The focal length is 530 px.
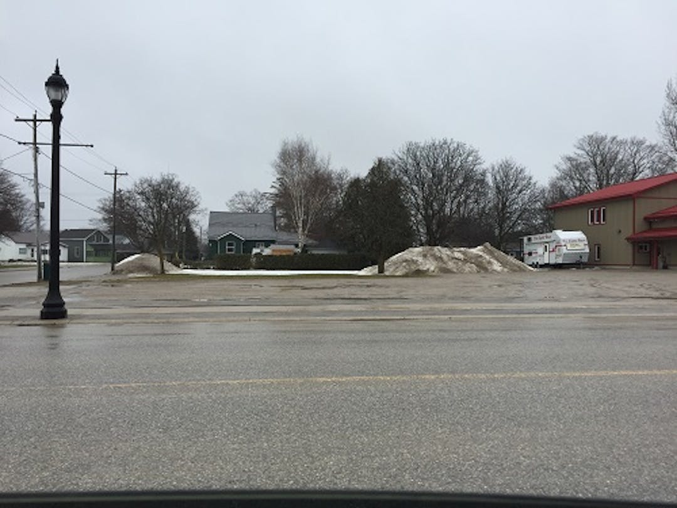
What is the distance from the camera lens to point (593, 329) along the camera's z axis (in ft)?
35.2

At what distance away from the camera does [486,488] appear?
341 centimetres

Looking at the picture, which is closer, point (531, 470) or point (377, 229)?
point (531, 470)

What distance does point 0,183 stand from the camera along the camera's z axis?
170ft

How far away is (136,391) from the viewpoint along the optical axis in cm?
584

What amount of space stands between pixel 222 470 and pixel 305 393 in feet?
6.77

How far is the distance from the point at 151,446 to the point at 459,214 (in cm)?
6705

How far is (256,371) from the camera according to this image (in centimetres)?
684

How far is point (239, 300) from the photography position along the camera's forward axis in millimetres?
18000

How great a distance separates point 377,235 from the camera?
141 feet

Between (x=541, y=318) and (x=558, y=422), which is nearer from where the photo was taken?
(x=558, y=422)

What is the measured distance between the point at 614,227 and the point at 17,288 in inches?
1897

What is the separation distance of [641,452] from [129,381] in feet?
17.3

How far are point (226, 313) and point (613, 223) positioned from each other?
1830 inches

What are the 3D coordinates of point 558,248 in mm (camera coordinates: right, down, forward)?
(19936, -482, 48375)

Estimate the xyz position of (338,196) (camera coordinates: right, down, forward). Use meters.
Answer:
(0.04, -7.50, 69.94)

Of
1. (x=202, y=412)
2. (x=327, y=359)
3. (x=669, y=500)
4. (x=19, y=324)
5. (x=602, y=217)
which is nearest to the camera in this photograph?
(x=669, y=500)

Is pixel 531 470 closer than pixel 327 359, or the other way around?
pixel 531 470

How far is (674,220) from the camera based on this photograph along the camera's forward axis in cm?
4600

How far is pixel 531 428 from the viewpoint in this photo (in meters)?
4.60

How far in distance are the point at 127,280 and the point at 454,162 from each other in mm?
46179

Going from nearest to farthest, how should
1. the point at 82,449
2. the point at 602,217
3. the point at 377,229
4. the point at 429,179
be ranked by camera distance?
the point at 82,449 → the point at 377,229 → the point at 602,217 → the point at 429,179

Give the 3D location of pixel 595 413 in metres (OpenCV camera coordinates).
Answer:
(2.40, 1.49, 5.00)
